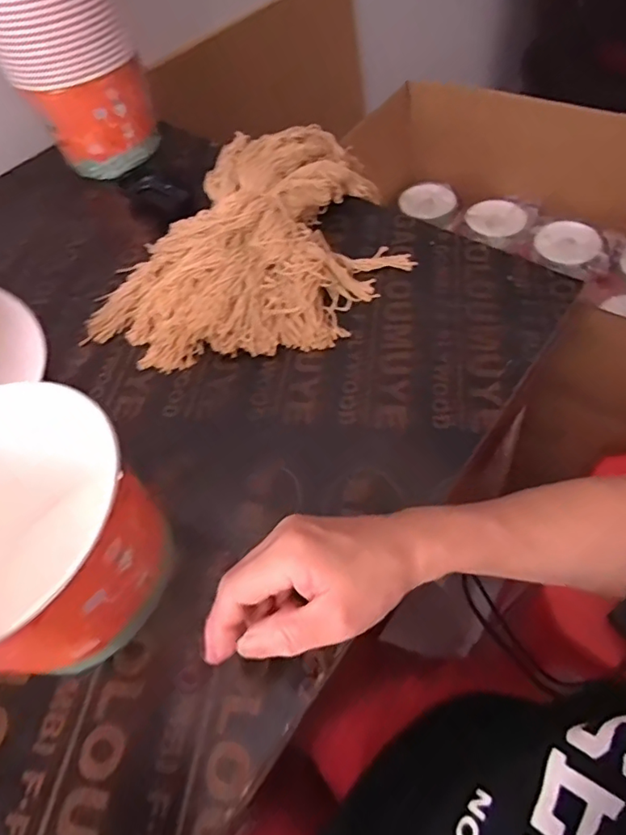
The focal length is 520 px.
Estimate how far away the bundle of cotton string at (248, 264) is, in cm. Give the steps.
Edges: (325, 130), (141, 369)
Physical size ~ 33.9 cm
Apparent size = sqrt((325 - 141)**2 + (369 - 130)**2) = 302 px
Distance from the camera = focal length * physical size / apparent size = 520 * 33.9 / 302 = 58.4 cm
